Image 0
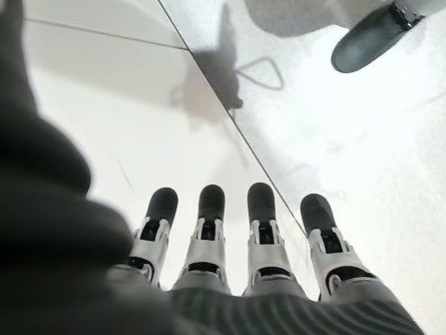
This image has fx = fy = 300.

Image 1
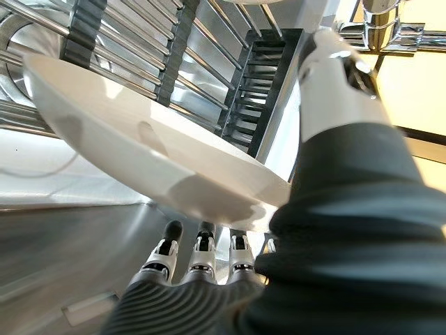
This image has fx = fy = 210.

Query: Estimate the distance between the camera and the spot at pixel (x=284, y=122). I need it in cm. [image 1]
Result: That's 31.8 cm.
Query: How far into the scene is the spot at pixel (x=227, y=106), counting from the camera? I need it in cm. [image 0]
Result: Its depth is about 59.7 cm.
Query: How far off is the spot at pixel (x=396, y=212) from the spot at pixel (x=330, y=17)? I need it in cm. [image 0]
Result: That's roughly 37.2 cm.
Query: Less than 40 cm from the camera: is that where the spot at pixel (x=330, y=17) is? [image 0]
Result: Nope
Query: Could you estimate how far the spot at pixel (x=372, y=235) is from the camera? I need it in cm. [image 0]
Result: Looks like 60.2 cm.
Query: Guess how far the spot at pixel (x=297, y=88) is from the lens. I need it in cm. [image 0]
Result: Maybe 56.6 cm.
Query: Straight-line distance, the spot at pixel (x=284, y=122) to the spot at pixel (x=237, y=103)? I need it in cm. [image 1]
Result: They're about 7.8 cm apart.
